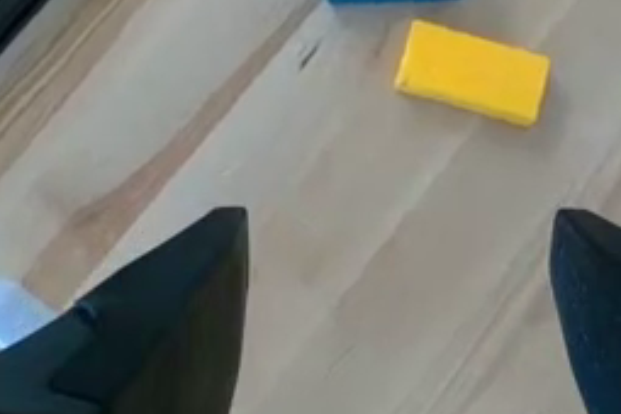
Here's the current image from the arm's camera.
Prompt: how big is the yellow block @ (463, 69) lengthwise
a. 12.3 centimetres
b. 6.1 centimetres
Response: b

